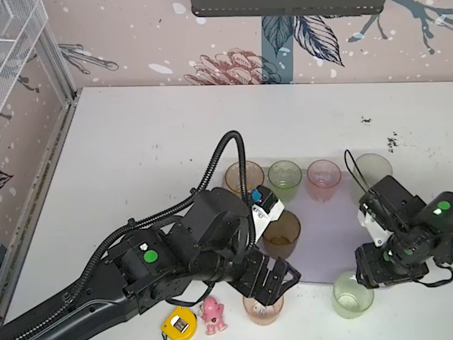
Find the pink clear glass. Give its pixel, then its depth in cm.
(324, 178), 103.4 cm
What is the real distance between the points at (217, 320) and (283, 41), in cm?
68.7
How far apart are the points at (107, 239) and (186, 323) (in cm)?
37.9
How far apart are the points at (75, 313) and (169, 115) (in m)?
0.760
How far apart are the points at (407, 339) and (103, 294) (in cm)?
59.9
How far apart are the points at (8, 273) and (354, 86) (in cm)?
95.7
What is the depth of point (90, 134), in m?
1.140
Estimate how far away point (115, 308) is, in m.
0.468
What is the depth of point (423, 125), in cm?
114.6
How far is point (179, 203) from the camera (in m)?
0.562
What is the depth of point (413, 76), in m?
1.258
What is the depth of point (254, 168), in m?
0.961
